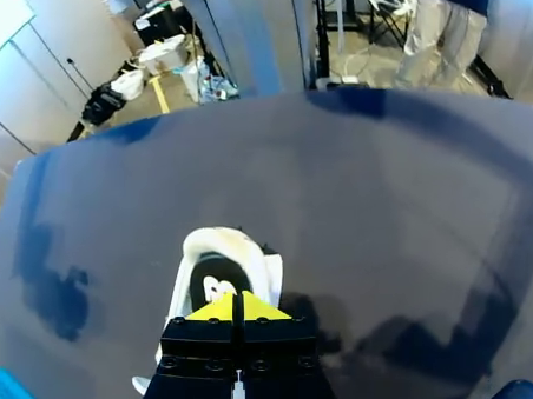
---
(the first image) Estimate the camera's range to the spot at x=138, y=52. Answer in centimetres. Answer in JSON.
{"result_cm": 225.6}
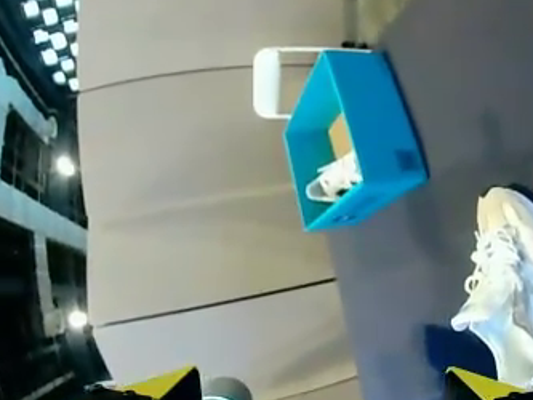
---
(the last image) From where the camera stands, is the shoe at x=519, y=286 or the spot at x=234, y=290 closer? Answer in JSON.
{"result": "shoe at x=519, y=286"}
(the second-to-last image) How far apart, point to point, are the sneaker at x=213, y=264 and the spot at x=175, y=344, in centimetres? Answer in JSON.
{"result_cm": 13.9}
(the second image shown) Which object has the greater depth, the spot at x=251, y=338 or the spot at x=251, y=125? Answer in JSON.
{"result": "spot at x=251, y=125"}
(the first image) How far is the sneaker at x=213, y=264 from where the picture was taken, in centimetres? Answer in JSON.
{"result_cm": 20.6}
